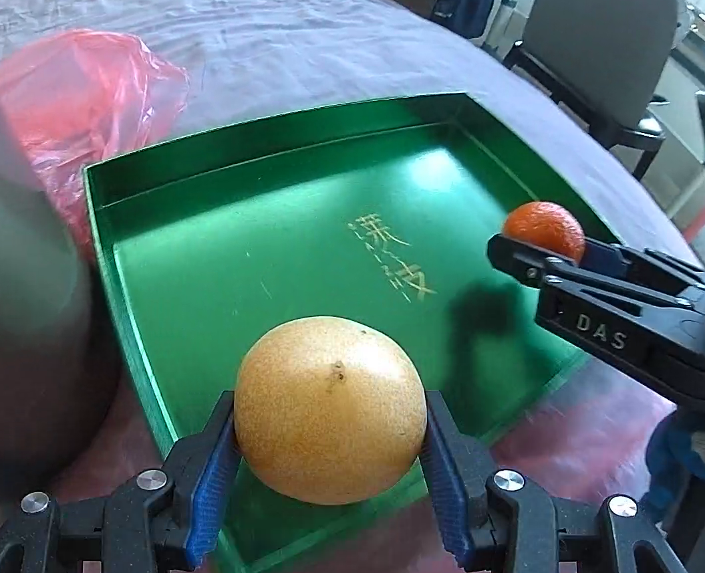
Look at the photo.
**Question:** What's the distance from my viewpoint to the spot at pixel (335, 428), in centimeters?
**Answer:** around 8.5 cm

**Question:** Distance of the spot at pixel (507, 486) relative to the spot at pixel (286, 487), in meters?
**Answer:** around 0.052 m

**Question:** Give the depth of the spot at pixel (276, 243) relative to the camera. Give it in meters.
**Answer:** around 0.224 m

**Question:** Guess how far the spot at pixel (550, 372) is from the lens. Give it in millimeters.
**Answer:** around 206 mm

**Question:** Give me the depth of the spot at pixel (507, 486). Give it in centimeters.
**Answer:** around 7.4 cm

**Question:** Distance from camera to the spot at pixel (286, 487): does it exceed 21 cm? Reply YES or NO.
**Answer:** NO

